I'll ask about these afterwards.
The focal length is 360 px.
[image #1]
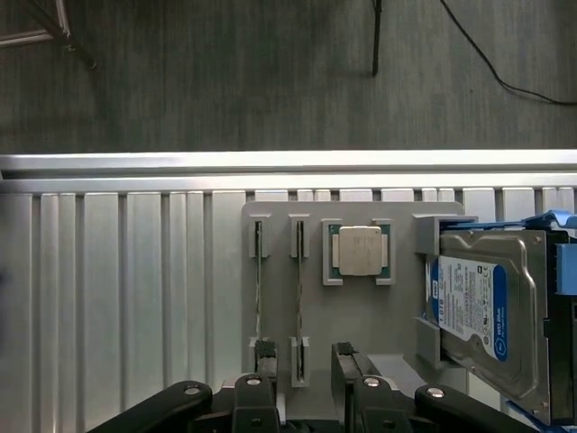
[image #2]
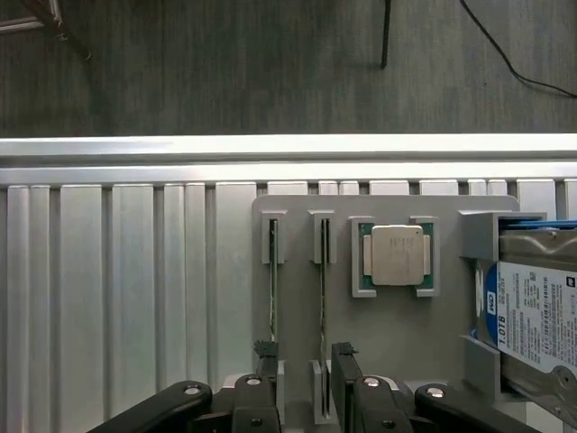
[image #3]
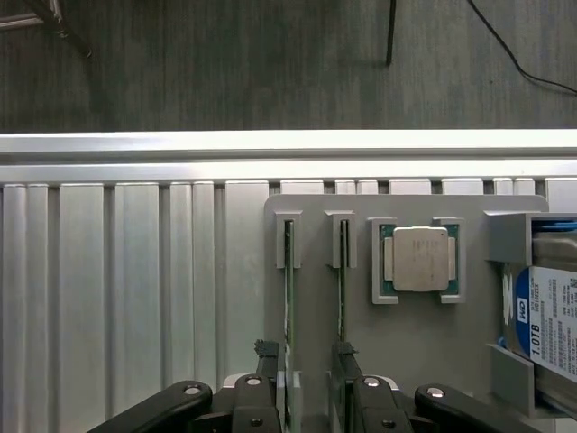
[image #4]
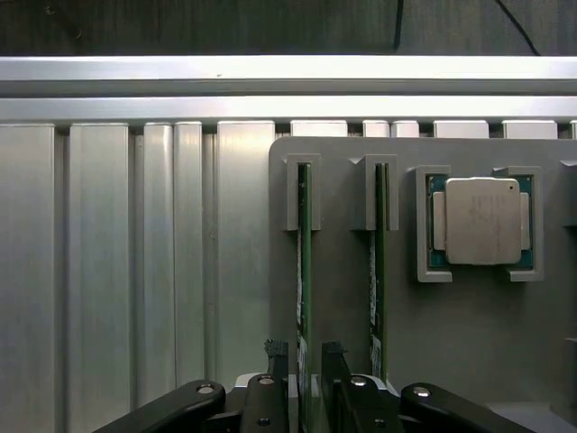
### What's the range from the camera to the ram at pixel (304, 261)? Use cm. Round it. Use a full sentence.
The distance between the camera and the ram at pixel (304, 261) comes out to 16 cm.

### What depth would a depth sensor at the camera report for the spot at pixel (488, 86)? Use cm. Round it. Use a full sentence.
The z-distance from the camera to the spot at pixel (488, 86) is 20 cm.

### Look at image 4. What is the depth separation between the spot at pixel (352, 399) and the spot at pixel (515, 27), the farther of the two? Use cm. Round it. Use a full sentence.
Relative to the camera, the spot at pixel (515, 27) is deeper than the spot at pixel (352, 399) by 99 cm.

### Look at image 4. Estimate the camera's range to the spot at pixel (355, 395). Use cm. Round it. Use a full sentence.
From the lens, the spot at pixel (355, 395) is about 10 cm away.

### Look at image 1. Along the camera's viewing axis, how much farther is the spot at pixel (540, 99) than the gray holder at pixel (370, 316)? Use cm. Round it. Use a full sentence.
The range offset of the spot at pixel (540, 99) beyond the gray holder at pixel (370, 316) is 91 cm.

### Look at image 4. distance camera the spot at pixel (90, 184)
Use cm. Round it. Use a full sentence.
The camera is separated from the spot at pixel (90, 184) by 19 cm.

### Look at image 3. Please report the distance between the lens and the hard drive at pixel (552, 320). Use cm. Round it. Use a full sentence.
The camera depth at the hard drive at pixel (552, 320) is 20 cm.

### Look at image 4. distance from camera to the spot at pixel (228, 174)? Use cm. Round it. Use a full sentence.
From where the picture was taken, the spot at pixel (228, 174) is about 19 cm away.

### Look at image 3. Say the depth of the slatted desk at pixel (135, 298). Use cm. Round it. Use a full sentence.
Relative to the camera, the slatted desk at pixel (135, 298) sits at a depth of 25 cm.

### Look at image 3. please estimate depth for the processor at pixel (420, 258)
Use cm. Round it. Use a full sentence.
The z-distance from the camera to the processor at pixel (420, 258) is 24 cm.

